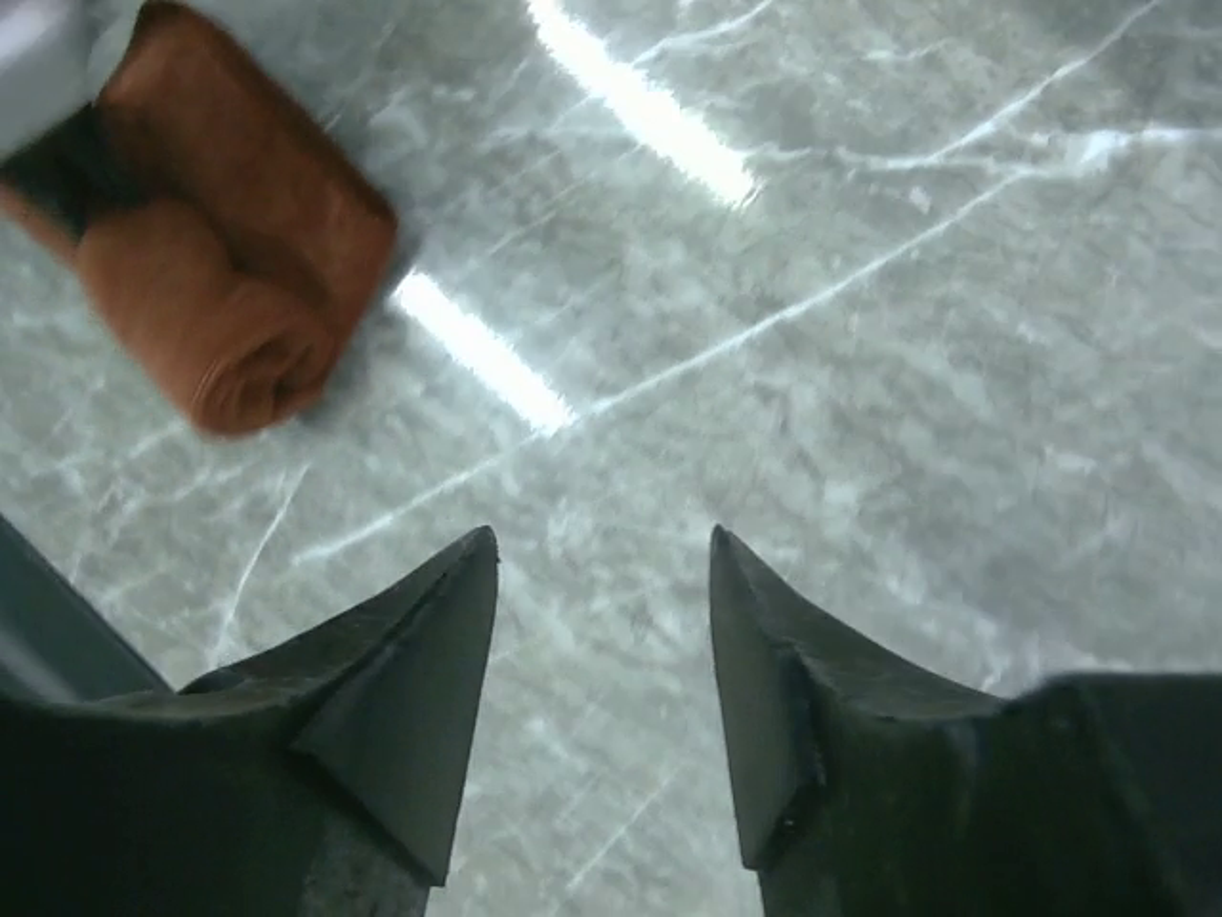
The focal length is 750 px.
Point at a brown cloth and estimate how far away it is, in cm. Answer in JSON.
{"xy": [235, 285], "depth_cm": 27.8}
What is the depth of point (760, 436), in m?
0.282
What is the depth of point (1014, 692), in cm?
27.5
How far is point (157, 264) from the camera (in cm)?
27.5
